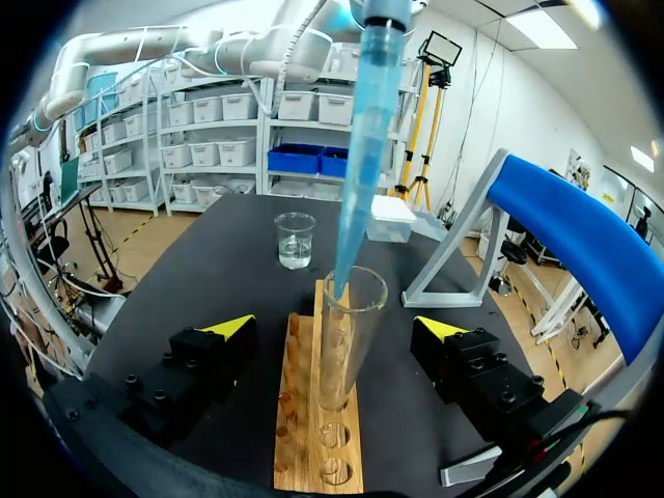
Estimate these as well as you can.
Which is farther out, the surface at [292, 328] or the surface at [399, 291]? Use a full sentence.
In this photo, of the surface at [292, 328] and the surface at [399, 291], the more distant one is the surface at [399, 291].

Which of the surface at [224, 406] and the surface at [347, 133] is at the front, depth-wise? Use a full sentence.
Between the surface at [347, 133] and the surface at [224, 406], the nearer to the camera turns out to be the surface at [224, 406].

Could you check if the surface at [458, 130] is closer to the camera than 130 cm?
no

